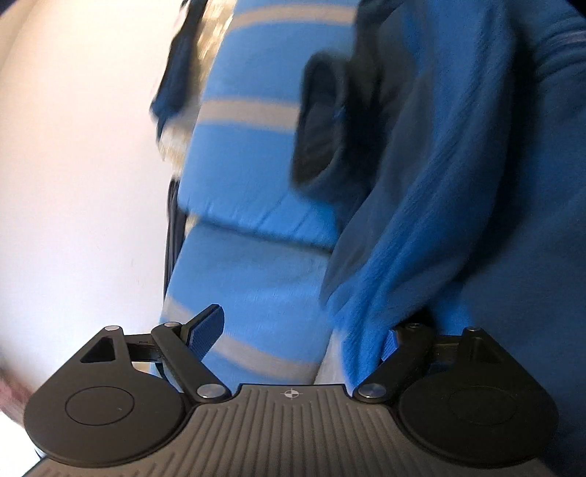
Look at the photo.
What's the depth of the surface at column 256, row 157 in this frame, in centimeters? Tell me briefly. The estimated depth of the surface at column 256, row 157 from the camera is 42.9 centimeters.
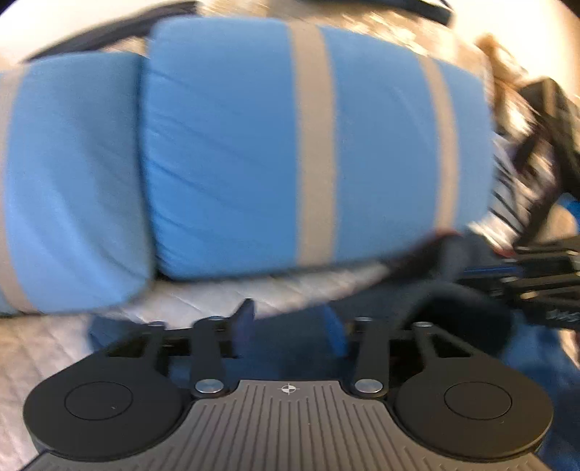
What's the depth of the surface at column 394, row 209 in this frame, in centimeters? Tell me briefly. The estimated depth of the surface at column 394, row 209 from the camera is 33.3 centimeters.
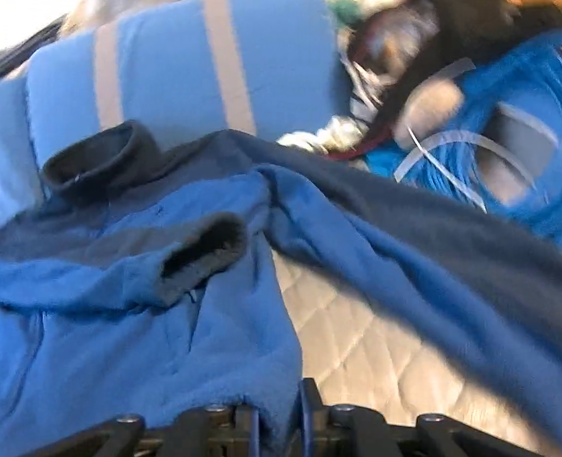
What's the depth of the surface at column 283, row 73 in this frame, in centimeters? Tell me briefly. The estimated depth of the surface at column 283, row 73 from the camera is 65.2 centimeters.
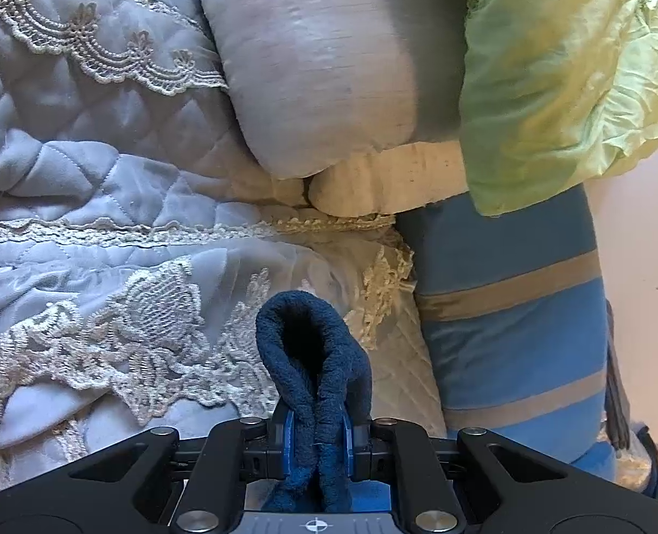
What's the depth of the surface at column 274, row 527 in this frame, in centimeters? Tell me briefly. The estimated depth of the surface at column 274, row 527 from the camera is 5.5 centimeters.
